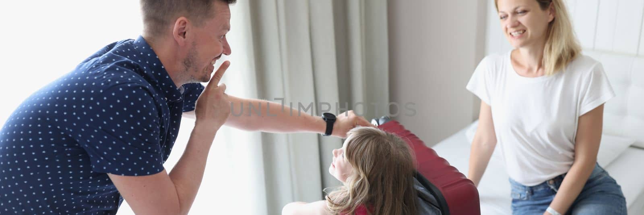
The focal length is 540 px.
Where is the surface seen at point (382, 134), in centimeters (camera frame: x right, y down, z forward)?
(17, 8, 150)

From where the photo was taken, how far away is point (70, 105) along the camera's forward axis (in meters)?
1.15

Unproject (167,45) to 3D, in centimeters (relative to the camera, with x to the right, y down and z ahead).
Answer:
(-37, -15, 128)

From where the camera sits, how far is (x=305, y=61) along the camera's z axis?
254 centimetres

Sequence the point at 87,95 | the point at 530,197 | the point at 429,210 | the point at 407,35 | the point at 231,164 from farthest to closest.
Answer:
the point at 407,35
the point at 231,164
the point at 530,197
the point at 429,210
the point at 87,95

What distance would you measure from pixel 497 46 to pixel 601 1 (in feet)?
1.78

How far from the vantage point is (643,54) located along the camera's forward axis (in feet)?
8.14

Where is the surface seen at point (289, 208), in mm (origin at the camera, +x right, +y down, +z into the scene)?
(-96, 299, 1601)

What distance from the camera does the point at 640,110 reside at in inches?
99.4

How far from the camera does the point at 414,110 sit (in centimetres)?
323

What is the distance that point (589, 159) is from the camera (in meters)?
1.87

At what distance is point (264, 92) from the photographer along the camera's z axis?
247cm

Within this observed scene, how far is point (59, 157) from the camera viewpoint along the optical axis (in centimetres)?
121

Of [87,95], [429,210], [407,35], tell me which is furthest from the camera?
[407,35]

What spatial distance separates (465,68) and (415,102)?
392mm

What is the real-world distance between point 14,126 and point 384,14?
6.95 feet

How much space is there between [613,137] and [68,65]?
2406mm

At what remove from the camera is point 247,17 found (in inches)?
86.3

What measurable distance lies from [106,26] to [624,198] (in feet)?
6.40

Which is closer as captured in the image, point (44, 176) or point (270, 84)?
point (44, 176)

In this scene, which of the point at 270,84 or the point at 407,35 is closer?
the point at 270,84

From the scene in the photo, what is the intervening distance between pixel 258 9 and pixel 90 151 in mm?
1286

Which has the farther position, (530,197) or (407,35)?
(407,35)
